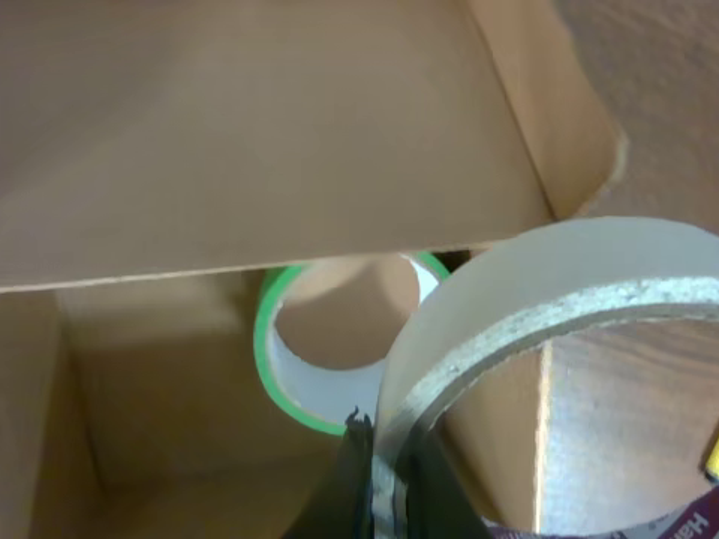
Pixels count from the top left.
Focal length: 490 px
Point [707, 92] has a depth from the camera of 25.6 centimetres.
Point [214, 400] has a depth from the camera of 24.8 centimetres.
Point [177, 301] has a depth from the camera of 23.3 centimetres.
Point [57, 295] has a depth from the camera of 22.6 centimetres.
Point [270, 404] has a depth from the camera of 25.4 centimetres.
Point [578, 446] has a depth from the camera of 30.3 centimetres.
